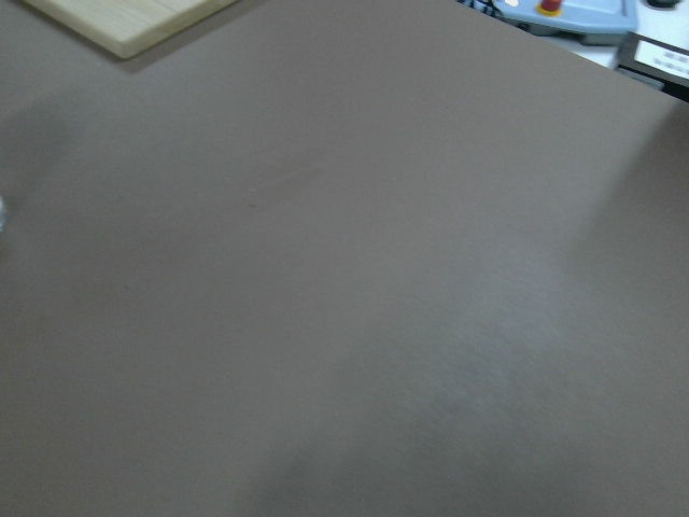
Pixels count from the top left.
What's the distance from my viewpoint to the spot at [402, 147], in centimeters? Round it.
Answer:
39 cm
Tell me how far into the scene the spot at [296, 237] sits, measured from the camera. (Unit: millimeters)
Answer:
327 mm
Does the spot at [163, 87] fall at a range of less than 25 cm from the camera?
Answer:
no
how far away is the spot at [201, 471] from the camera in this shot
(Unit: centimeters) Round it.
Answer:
24 cm
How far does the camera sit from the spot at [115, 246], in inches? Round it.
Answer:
12 in
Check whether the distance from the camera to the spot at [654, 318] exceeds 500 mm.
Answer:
no
